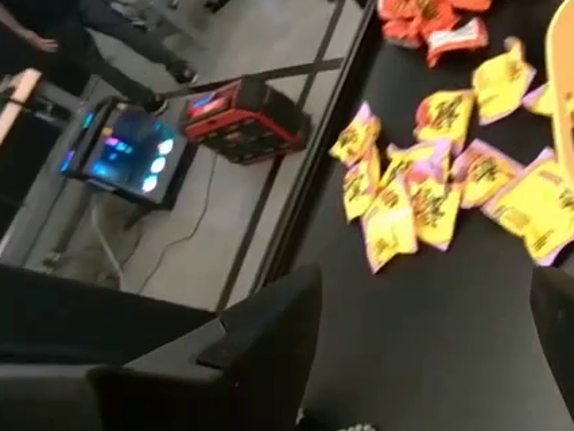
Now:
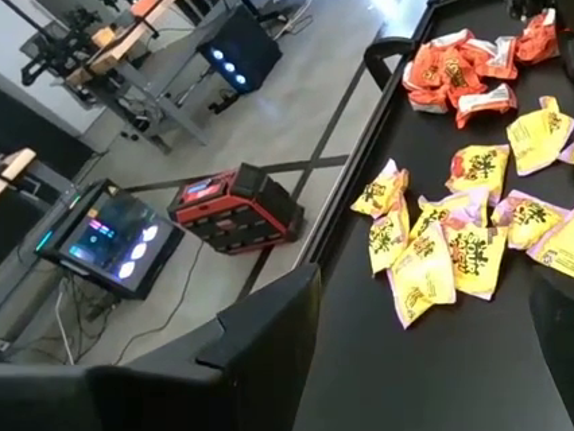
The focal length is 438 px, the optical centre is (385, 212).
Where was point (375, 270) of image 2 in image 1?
[349, 217]
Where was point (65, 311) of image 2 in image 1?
[102, 224]
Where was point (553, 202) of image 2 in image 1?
[511, 155]
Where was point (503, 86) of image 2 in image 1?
[473, 21]
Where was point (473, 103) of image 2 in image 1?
[443, 40]
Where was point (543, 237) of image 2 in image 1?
[497, 194]
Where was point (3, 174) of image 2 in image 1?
[14, 97]
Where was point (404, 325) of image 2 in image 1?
[374, 270]
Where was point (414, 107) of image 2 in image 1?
[388, 40]
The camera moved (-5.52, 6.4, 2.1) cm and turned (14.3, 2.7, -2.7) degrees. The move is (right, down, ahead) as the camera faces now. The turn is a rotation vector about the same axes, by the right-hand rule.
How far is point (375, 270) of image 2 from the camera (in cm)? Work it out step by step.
Same point in image 1: (349, 217)
Lens distortion: small
With the camera's turn undone = (349, 217) rotated by (-14.3, -2.7, 2.7) degrees = (324, 327)
Shift in y = 327 − 270 = 57 px
Pixels from centre = 327 − 212 = 115 px
Depth = (focal length × move down − pixels from centre × move ahead) ÷ shift = (438 × 6.4 − 115 × 2.1) ÷ 57 = (2803.2 − 241.5) ÷ 57 = 2561.7 ÷ 57 = 44.9 cm
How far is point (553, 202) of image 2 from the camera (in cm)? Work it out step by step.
Same point in image 1: (511, 155)
Lens distortion: small
With the camera's turn undone = (511, 155) rotated by (-14.3, -2.7, 2.7) degrees = (489, 270)
Shift in y = 270 − 202 = 68 px
Pixels from centre = 270 − 212 = 58 px
Depth = (focal length × move down − pixels from centre × move ahead) ÷ shift = (438 × 6.4 − 58 × 2.1) ÷ 68 = (2803.2 − 121.8) ÷ 68 = 2681.4 ÷ 68 = 39.4 cm
